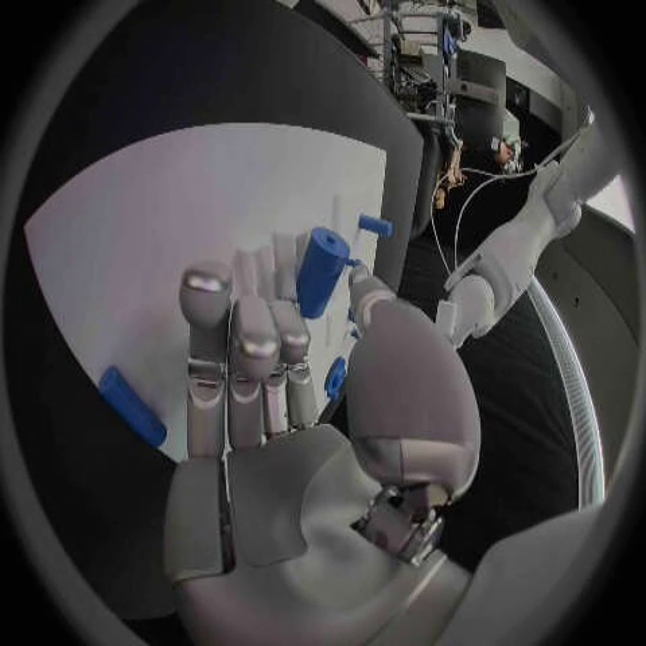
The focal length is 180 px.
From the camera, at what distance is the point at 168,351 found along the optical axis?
0.090m

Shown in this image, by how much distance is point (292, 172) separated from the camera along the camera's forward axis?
0.122m

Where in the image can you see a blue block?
[131,404]

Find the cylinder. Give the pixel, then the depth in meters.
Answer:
[319,269], 0.136 meters

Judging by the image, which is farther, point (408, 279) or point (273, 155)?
point (408, 279)

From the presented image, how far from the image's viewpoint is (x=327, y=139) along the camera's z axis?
5.37 inches

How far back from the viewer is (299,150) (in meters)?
0.119

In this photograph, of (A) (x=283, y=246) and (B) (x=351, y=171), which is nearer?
(A) (x=283, y=246)

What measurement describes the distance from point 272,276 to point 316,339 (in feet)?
0.416

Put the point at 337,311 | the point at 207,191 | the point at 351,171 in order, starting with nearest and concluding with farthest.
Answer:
the point at 207,191, the point at 351,171, the point at 337,311

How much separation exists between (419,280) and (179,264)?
1868 mm

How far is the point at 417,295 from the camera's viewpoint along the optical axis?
1.428m

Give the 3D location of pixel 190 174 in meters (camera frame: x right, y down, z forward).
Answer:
(-0.068, -0.063, 0.070)

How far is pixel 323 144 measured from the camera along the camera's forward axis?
135mm

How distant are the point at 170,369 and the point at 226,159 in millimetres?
111

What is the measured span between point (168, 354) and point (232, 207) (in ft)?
0.276

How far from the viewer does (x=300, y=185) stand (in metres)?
0.133

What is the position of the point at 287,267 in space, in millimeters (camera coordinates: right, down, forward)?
(-24, -34, 138)

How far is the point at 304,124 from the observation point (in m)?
0.114
